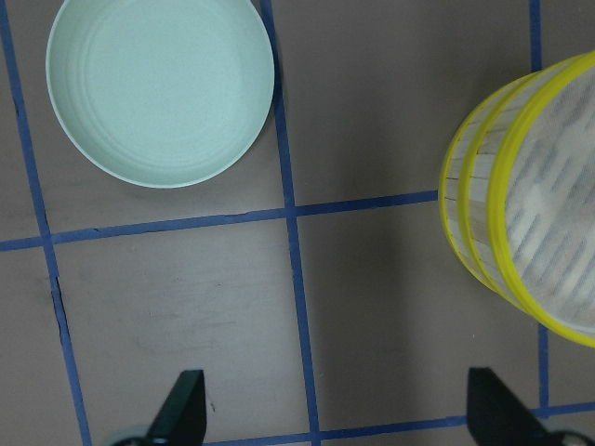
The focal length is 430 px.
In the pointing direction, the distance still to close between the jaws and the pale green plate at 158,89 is 0.257 m.
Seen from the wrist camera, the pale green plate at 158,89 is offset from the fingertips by 0.144 m left.
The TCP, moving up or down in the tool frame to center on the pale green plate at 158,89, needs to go 0.157 m up.
